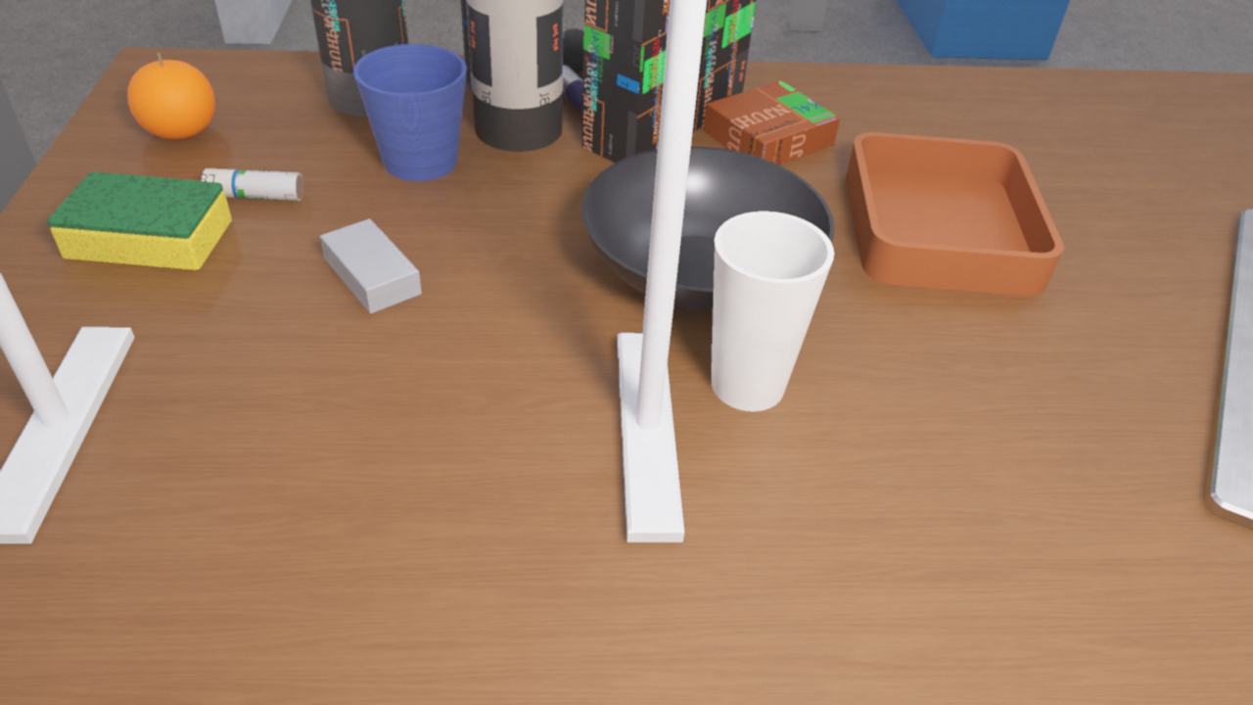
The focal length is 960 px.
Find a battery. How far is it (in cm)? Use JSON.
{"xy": [257, 184], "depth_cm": 72.6}
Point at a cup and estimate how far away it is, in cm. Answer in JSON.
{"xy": [414, 118], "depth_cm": 72.3}
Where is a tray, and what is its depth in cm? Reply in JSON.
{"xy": [950, 212], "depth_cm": 76.9}
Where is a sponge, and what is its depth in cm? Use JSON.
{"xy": [141, 220], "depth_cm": 65.7}
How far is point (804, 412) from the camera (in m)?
0.60
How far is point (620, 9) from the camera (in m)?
0.72
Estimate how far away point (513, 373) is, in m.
0.61
